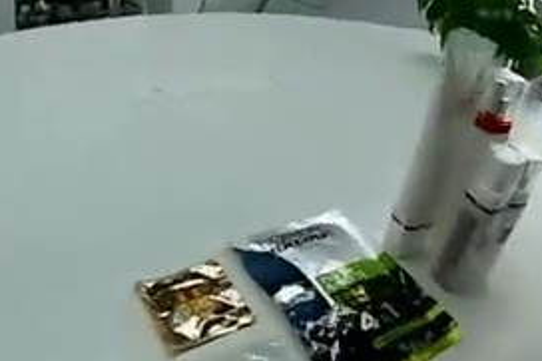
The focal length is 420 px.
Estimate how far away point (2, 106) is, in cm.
48.3
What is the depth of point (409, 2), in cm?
255.2
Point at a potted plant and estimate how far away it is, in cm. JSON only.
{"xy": [493, 10], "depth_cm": 81.5}
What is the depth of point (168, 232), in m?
0.335
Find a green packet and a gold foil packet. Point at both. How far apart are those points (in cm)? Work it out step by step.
Green packet: pixel (369, 326), depth ~ 28.3 cm
Gold foil packet: pixel (196, 306), depth ~ 28.0 cm
Gap across the image ~ 12.0 cm
Depth gap = 28.3 - 28.0 = 0.3 cm
Distance = sqrt(gap across the image**2 + depth gap**2) = sqrt(12.0**2 + 0.3**2) = 12.0 cm
